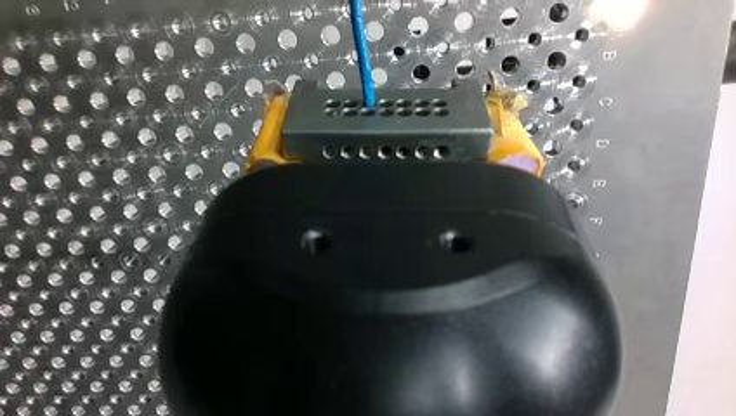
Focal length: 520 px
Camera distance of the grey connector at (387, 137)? 11.6 cm
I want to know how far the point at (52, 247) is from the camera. 30.0 cm
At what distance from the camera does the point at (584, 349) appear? 7.5 cm
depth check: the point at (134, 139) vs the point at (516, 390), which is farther The point at (134, 139)
